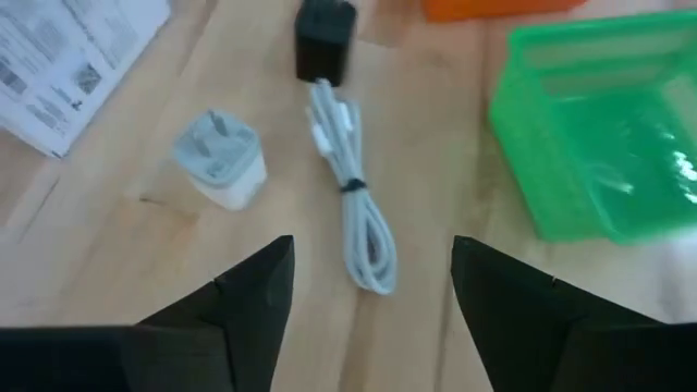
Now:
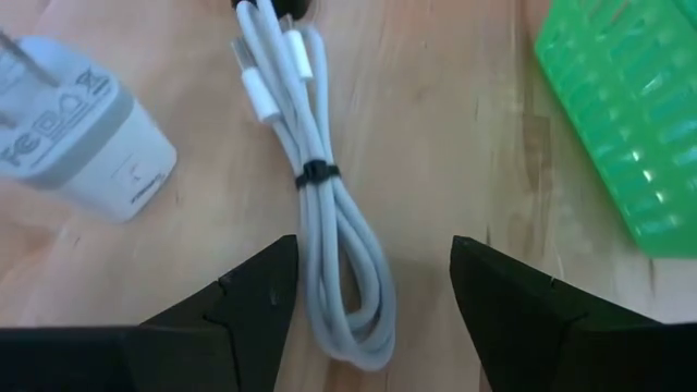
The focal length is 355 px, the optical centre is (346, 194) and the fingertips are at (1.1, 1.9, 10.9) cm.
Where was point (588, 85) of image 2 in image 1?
[519, 138]
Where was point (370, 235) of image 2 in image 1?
[383, 223]
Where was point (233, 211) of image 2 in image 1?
[300, 205]
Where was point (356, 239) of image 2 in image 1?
[375, 223]
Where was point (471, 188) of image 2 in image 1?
[444, 198]
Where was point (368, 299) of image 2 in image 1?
[381, 257]
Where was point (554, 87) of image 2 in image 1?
[499, 137]
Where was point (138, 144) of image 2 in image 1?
[254, 165]
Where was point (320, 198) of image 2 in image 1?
[355, 201]
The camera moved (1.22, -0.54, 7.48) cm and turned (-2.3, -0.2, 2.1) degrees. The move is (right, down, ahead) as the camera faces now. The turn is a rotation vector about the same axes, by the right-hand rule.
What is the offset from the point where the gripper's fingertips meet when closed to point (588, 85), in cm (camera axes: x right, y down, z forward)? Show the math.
Same point in image 1: (519, 138)
Lens distortion: small
Without the rotation = (519, 138) rotated by (2.3, 0.2, -2.1) degrees = (519, 117)
Disparity in x = 519 − 588 = -69 px
Pixels from centre = 519 − 346 = 173 px
Depth = (focal length × move right − pixels from centre × move ahead) ÷ disparity = (355 × 1.22 − 173 × 7.48) ÷ (-69) = (433.1 − 1294.04) ÷ (-69) = -860.94 ÷ (-69) = 12.5 cm
Right of the camera ≈ 8.7 cm
Down from the camera ≈ -3.9 cm
Offset = (right, down, depth) − fingertips = (8.7, -3.9, 12.5) − (1.1, 1.9, 10.9) = (7.6, -5.8, 1.6) cm
Between the fingers? no
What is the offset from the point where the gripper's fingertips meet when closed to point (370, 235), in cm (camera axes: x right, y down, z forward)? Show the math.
Same point in image 1: (383, 223)
Lens distortion: small
Without the rotation = (383, 223) rotated by (2.3, 0.2, -2.1) degrees = (385, 207)
Disparity in y = 207 − 235 = -28 px
Pixels from centre = 207 − 194 = 13 px
Depth = (focal length × move down − pixels from centre × move ahead) ÷ disparity = (355 × (-0.54) − 13 × 7.48) ÷ (-28) = (-191.7 − 97.24) ÷ (-28) = -288.94 ÷ (-28) = 10.3 cm
Right of the camera = (x − centre x) × depth ÷ focal length = (370 − 346) × 10.3 ÷ 355 = 0.7 cm
Down from the camera = (y − centre y) × depth ÷ focal length = (235 − 194) × 10.3 ÷ 355 = 1.2 cm
Offset = (right, down, depth) − fingertips = (0.7, 1.2, 10.3) − (1.1, 1.9, 10.9) = (-0.4, -0.7, -0.6) cm
Between the fingers? yes
